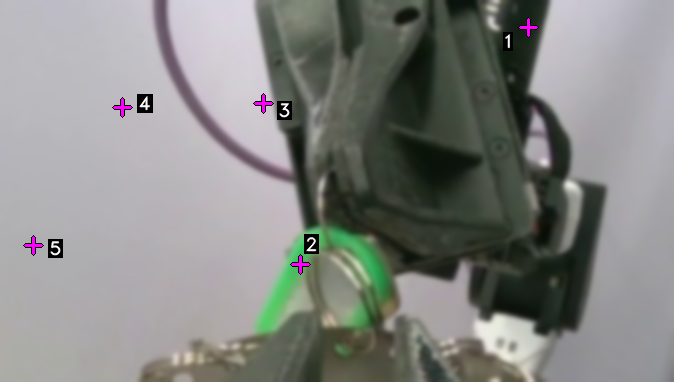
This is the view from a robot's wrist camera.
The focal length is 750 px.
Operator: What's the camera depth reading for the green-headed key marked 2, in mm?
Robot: 154 mm
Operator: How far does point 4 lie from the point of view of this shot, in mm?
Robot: 798 mm
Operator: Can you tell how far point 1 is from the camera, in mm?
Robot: 316 mm
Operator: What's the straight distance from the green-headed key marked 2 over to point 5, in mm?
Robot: 791 mm
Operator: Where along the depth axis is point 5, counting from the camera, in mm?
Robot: 870 mm
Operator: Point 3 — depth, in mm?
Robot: 771 mm
